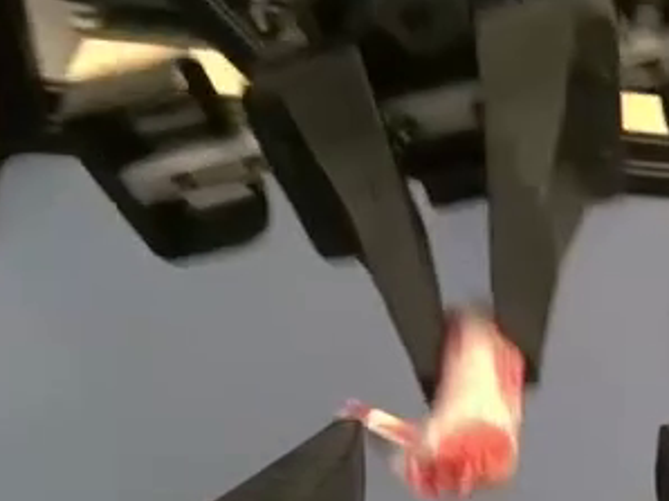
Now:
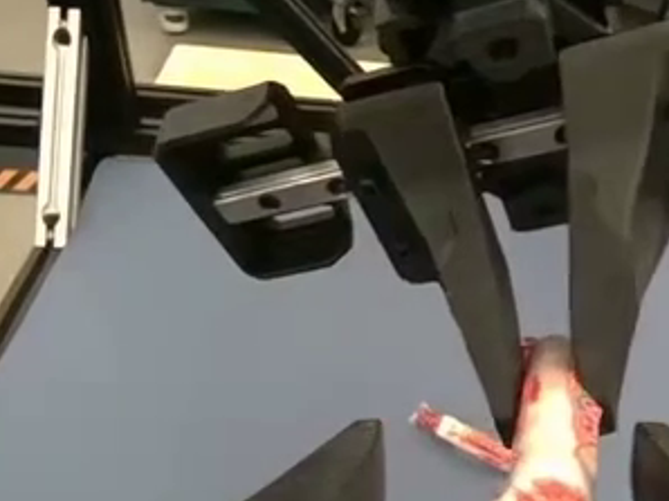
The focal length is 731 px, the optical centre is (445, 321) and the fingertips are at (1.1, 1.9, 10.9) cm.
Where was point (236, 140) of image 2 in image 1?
[148, 114]
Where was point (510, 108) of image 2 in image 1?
[426, 83]
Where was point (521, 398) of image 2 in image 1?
[444, 353]
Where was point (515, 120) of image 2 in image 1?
[431, 93]
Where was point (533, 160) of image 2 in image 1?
[449, 137]
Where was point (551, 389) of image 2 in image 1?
[473, 340]
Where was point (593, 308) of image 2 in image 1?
[514, 267]
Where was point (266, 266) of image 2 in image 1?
[180, 248]
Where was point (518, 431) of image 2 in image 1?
[442, 383]
